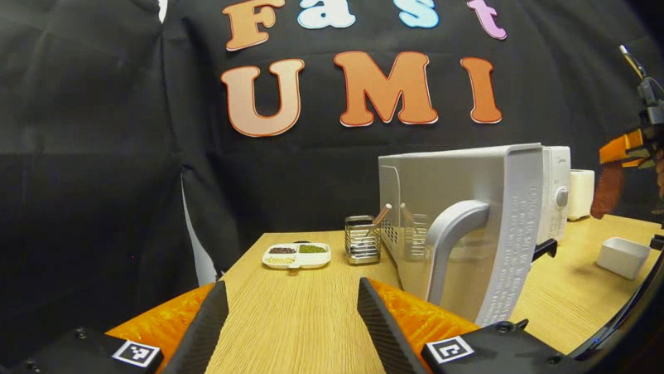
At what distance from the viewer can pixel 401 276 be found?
0.47 metres

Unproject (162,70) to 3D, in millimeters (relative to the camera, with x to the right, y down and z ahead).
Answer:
(-694, -555, 844)

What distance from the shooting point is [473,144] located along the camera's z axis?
0.91 metres

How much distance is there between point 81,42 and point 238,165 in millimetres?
774

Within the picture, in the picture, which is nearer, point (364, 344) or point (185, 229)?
point (364, 344)

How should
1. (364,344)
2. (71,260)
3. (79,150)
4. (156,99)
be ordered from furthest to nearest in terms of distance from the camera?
(156,99) → (79,150) → (71,260) → (364,344)

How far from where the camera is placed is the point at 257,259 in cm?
62.5

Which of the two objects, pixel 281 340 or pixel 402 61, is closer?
pixel 281 340

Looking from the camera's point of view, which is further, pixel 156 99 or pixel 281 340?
pixel 156 99

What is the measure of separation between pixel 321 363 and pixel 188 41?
4.259ft

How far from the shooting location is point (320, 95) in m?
0.89

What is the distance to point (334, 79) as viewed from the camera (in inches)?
34.75

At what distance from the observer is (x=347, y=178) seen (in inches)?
37.64

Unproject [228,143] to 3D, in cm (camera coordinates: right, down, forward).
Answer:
(-39.2, -18.5, 93.8)

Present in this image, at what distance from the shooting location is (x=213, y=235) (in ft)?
3.34

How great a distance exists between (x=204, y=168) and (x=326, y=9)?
0.91 meters

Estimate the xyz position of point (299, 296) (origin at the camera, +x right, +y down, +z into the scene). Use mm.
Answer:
(-51, 224, 437)

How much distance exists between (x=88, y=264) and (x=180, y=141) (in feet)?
2.15

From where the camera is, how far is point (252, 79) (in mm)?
876

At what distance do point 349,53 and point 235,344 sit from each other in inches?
39.78

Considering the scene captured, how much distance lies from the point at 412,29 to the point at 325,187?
0.80 m

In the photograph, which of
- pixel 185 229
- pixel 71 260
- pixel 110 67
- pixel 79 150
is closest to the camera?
pixel 71 260

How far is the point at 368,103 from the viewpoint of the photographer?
35.64 inches
